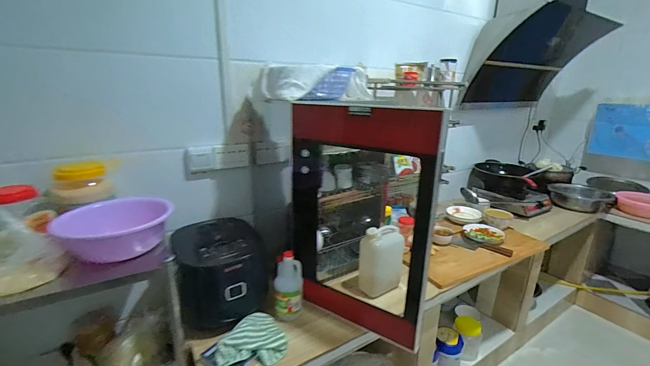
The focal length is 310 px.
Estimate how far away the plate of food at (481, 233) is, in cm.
141.1
